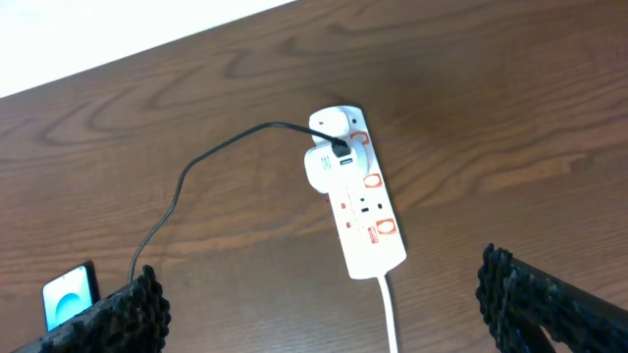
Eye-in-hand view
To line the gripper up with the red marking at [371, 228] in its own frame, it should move 6.4 cm right and 12.7 cm down.
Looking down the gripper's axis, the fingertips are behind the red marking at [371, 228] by 22.1 cm.
